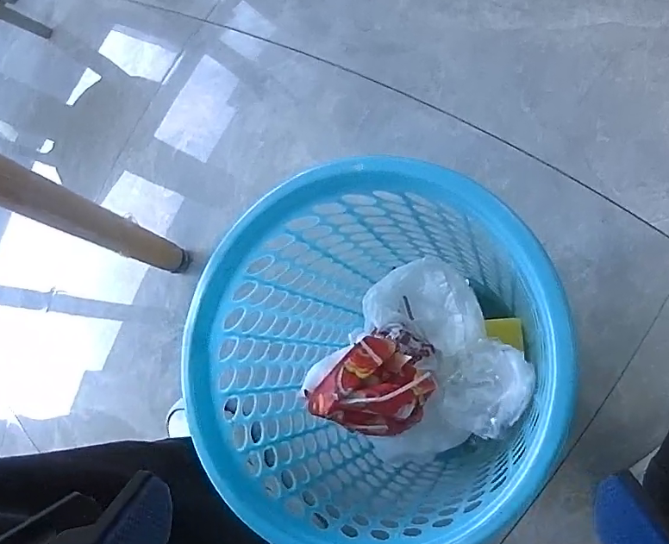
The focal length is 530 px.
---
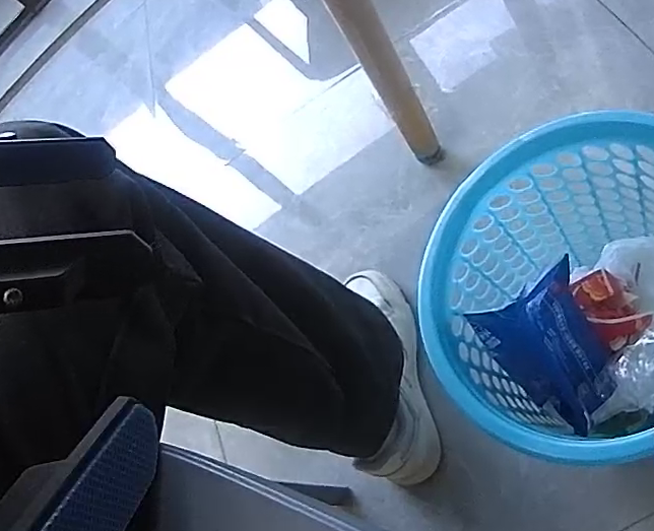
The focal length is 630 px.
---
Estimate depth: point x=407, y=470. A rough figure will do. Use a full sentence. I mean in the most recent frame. The image puts point x=407, y=470 at a depth of 25 in.
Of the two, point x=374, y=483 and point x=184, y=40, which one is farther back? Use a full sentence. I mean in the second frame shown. Ranking point x=374, y=483 and point x=184, y=40 by depth, the farther comes out as point x=184, y=40.
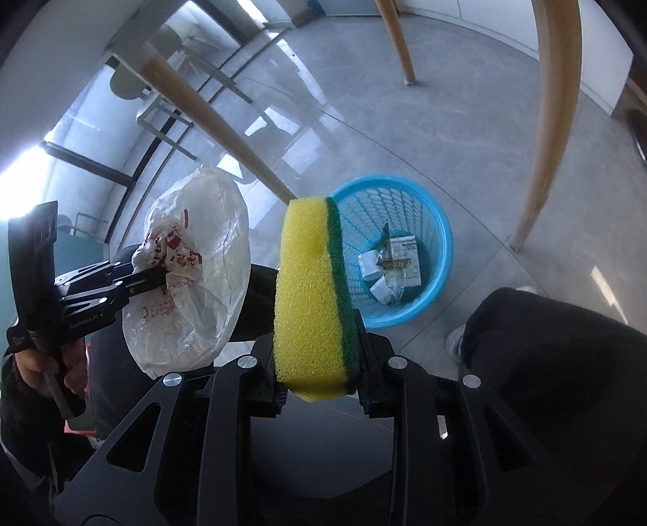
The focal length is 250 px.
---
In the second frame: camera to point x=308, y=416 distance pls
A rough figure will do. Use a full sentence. Point x=308, y=416 lies at roughly 21 in from the camera.
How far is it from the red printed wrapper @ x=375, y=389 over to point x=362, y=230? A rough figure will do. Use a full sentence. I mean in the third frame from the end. The distance separating the red printed wrapper @ x=375, y=389 and point x=362, y=230 is roughly 5 in.
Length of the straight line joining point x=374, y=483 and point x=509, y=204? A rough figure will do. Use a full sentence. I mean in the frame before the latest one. The real-world distance between point x=374, y=483 and point x=509, y=204 is approximately 15 in.
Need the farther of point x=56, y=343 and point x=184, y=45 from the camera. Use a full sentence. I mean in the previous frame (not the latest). From the camera's viewpoint, the farther of point x=56, y=343 and point x=184, y=45 is point x=184, y=45.
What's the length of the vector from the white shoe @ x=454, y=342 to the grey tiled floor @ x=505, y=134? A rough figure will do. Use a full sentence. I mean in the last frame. The segment joining the white shoe @ x=454, y=342 and the grey tiled floor @ x=505, y=134 has a length of 25 in.
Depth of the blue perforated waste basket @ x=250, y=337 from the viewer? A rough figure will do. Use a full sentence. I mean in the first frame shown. The blue perforated waste basket @ x=250, y=337 is at a depth of 17 in.
